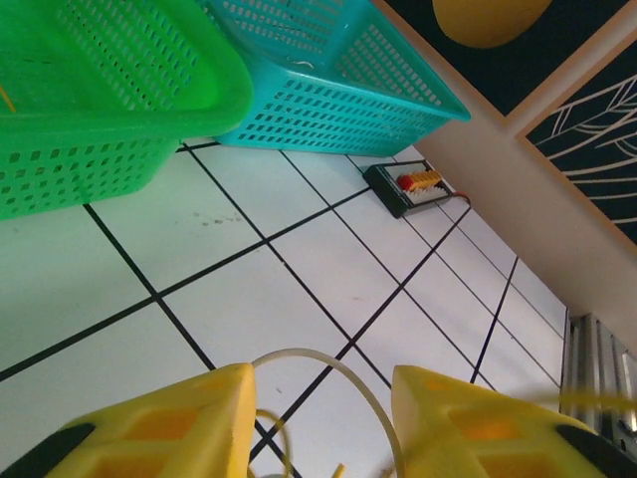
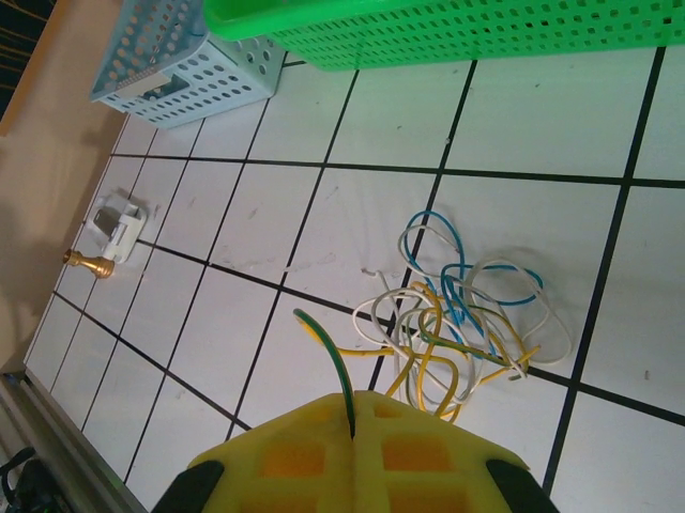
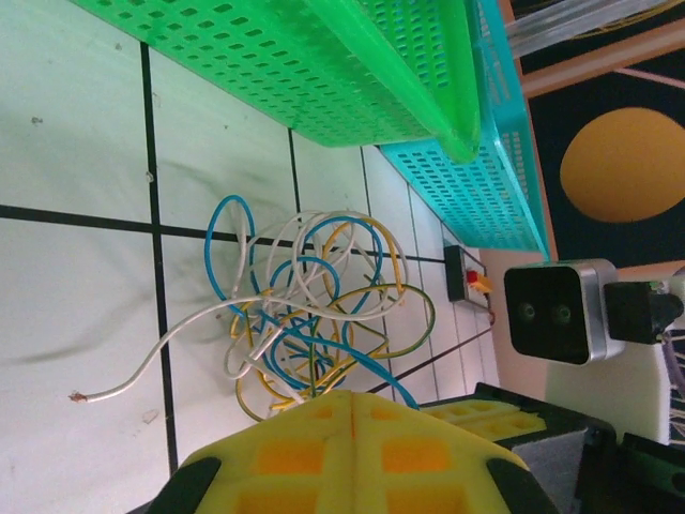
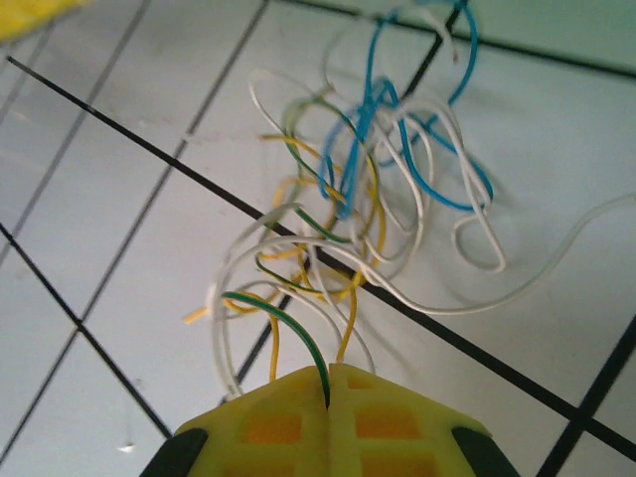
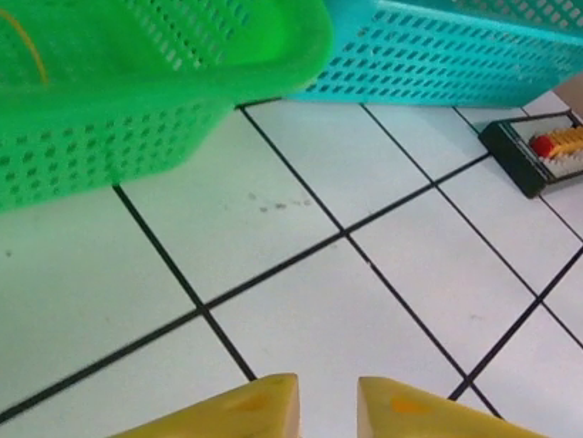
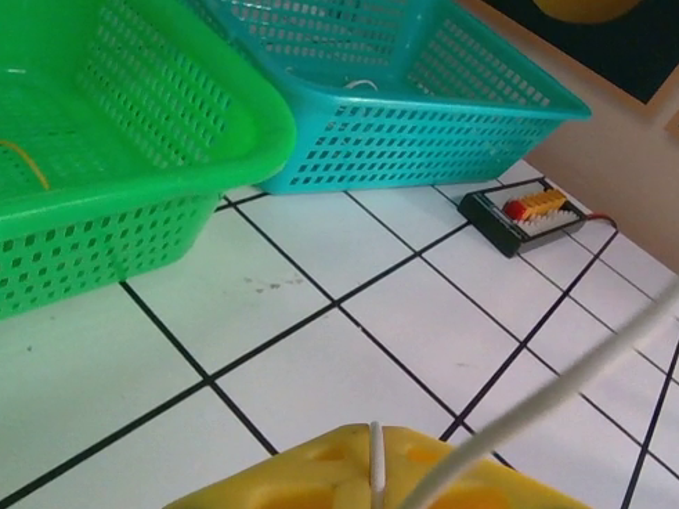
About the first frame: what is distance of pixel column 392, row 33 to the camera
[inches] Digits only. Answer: 21.3
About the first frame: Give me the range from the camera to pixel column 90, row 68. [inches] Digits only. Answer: 11.3
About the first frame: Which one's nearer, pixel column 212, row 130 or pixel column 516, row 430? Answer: pixel column 516, row 430
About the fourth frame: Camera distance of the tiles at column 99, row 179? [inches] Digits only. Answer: 9.0
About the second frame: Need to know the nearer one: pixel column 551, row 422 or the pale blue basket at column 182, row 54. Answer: pixel column 551, row 422
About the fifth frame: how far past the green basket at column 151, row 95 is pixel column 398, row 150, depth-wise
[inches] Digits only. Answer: 8.5
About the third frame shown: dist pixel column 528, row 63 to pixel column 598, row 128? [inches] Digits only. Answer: 6.5
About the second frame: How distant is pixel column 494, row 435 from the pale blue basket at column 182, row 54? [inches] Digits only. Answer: 13.7
